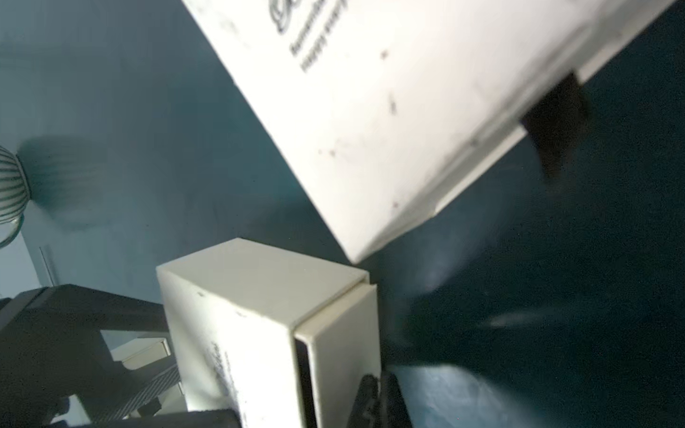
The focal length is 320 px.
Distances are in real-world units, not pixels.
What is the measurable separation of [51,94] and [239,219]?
261 millimetres

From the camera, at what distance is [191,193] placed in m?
0.18

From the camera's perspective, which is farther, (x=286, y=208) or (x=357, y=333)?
(x=286, y=208)

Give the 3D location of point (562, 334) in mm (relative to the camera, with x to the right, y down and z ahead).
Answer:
(54, 28, 75)

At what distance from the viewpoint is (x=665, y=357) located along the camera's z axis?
2.46 inches

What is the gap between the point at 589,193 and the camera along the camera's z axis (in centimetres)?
6.6

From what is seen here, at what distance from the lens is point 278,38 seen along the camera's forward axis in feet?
0.22

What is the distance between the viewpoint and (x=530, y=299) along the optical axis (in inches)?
3.06

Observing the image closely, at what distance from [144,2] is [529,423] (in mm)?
227

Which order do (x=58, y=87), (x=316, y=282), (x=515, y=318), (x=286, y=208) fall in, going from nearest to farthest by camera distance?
(x=515, y=318)
(x=316, y=282)
(x=286, y=208)
(x=58, y=87)

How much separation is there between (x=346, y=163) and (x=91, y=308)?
0.488 feet

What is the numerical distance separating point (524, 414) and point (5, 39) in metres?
0.52

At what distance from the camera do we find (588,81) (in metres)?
0.06

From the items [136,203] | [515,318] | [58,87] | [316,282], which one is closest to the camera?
[515,318]

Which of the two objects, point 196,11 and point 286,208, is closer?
point 196,11

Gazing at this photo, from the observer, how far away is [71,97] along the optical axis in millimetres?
263

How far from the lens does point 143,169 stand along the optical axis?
0.21 m

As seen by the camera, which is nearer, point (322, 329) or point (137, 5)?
point (322, 329)

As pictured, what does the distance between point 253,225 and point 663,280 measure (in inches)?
5.39

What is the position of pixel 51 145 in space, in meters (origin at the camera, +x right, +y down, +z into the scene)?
(-0.281, -0.062, 0.331)

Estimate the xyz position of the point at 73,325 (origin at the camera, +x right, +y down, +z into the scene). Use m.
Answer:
(-0.115, 0.045, 0.145)

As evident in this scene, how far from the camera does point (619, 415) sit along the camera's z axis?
7.0cm
